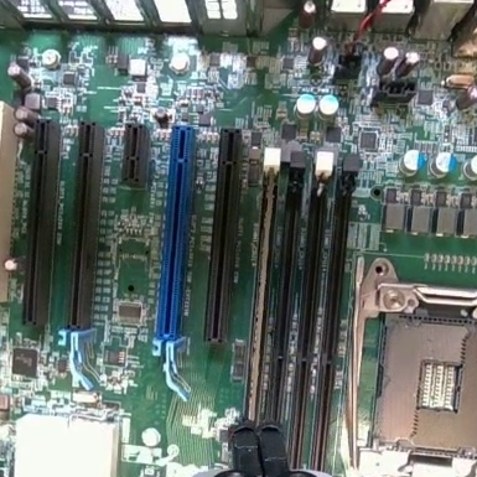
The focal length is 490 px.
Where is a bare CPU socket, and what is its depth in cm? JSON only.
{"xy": [441, 371], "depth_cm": 20.4}
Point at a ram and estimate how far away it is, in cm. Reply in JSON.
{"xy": [262, 286], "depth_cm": 20.8}
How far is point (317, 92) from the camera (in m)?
0.206
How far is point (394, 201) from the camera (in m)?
0.204
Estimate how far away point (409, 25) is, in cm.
19.8
